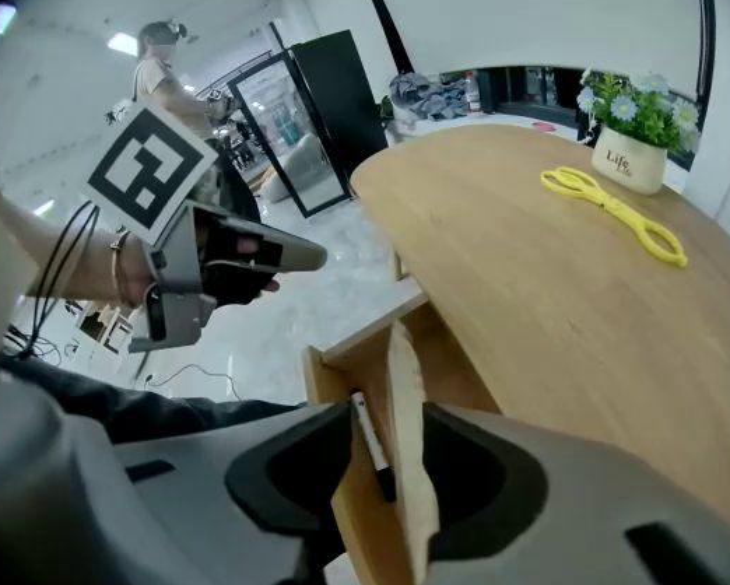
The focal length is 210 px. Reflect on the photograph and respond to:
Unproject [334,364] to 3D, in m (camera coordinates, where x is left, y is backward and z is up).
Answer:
(0.039, -0.261, -0.092)

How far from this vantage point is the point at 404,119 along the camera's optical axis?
106.8cm

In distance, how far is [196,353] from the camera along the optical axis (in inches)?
43.42

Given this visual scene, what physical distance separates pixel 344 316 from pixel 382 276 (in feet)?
0.759

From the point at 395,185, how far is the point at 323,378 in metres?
0.335

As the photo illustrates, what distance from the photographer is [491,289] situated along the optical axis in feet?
0.539

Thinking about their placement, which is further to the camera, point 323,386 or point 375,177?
point 375,177

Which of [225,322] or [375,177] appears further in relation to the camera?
[225,322]

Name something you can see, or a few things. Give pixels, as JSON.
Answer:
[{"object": "utensil", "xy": [410, 438]}]

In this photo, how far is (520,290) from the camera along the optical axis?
0.151 m

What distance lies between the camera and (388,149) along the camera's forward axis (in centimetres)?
54.4

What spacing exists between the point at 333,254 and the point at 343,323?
47.1 cm

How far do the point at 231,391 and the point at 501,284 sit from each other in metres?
1.066

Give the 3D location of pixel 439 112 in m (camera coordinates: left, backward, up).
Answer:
(-0.366, -0.875, 0.949)

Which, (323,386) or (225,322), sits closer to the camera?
(323,386)

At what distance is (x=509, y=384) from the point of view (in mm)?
115

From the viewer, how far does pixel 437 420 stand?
0.083 meters

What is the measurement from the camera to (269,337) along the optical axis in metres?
0.916
